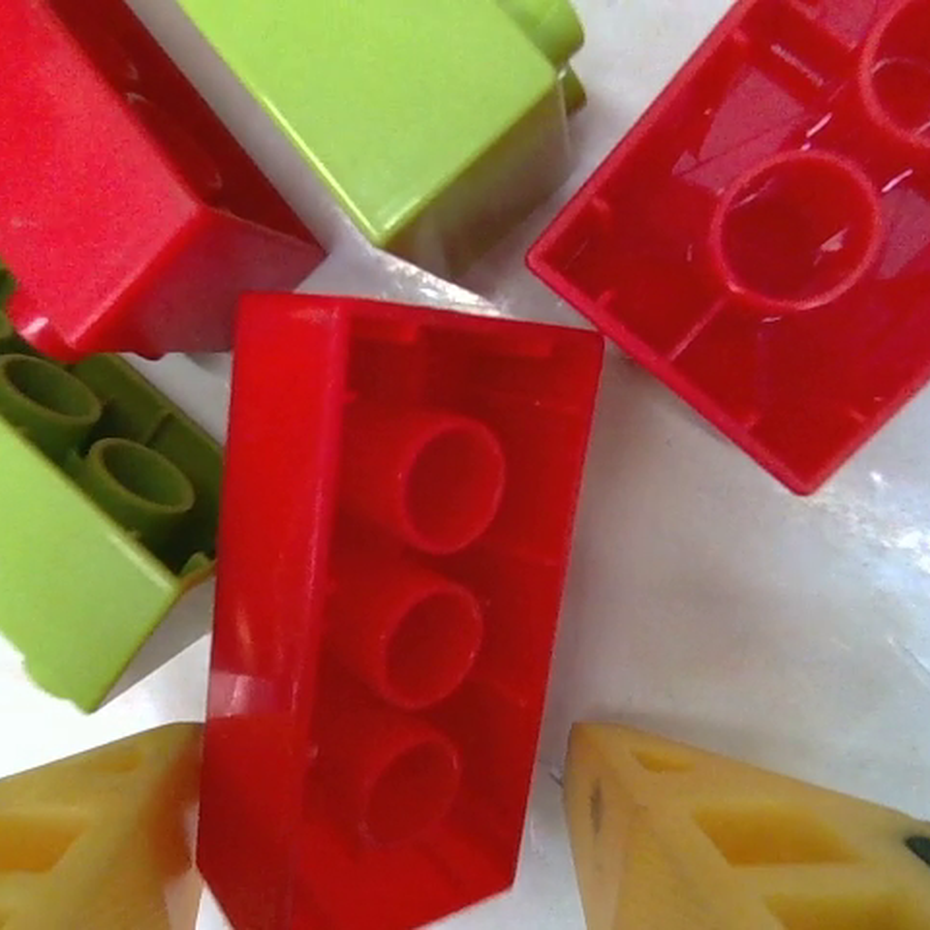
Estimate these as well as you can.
How far are you from the red lego at column 386, row 620? Measure from the fingertips.
~0.033 m
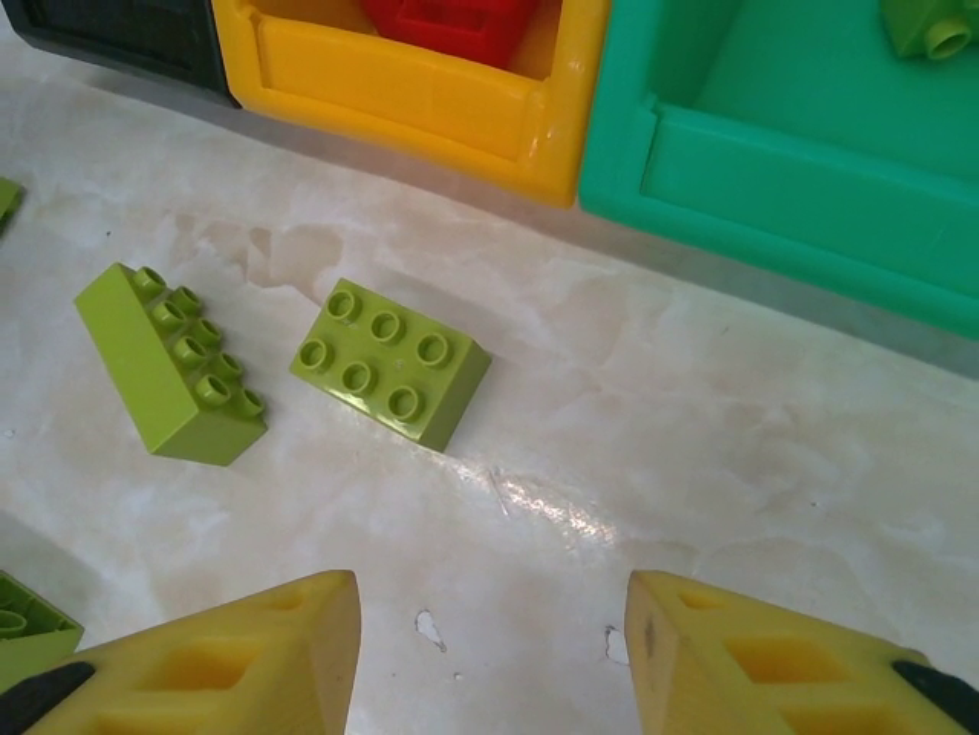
How far are you from the legos at column 390, row 365? Measure from the fingertips.
~0.086 m
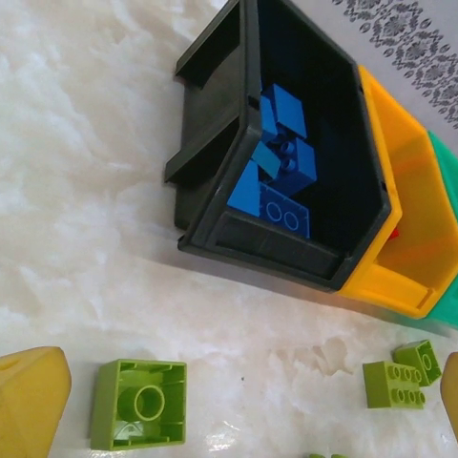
How far are you from the upturned yellow-green brick at column 139, row 403? Measure from the fingertips.
~0.085 m
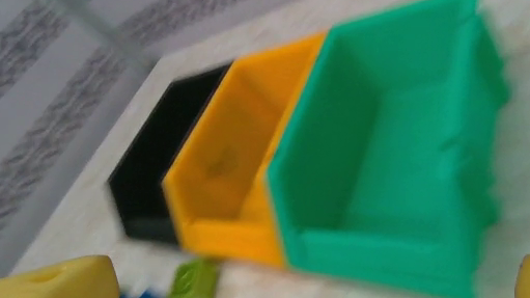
How far are you from the green container at column 398, row 169? Measure from the fingertips.
~0.215 m
